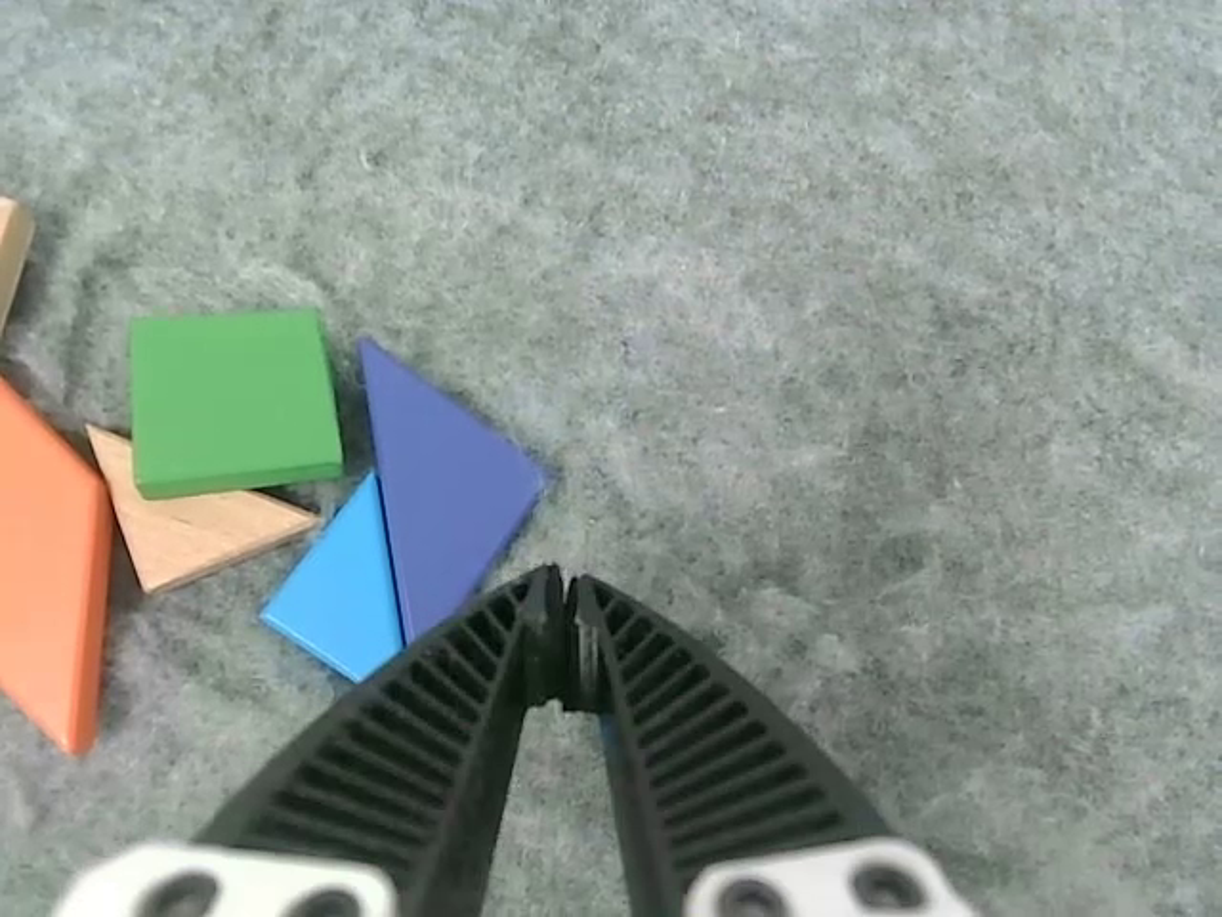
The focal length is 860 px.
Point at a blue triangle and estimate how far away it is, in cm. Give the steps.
Position in the image: (461, 488)
Edges: (383, 491), (537, 467)
Apparent size = √((537 - 383)² + (491 - 467)²) = 156 px
Real size ≈ 3.0 cm
Distance from the camera = focal length · real size / apparent size = 860 · 3.0 / 156 = 16.5 cm
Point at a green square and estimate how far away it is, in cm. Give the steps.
Position in the image: (231, 390)
Edges: (230, 313), (239, 488)
Apparent size = √((239 - 230)² + (488 - 313)²) = 175 px
Real size ≈ 3.5 cm
Distance from the camera = focal length · real size / apparent size = 860 · 3.5 / 175 = 17.2 cm
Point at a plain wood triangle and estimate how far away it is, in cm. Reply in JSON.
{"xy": [180, 539], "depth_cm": 16.0}
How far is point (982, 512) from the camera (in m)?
0.198
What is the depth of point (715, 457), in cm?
19.0
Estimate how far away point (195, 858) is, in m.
0.073
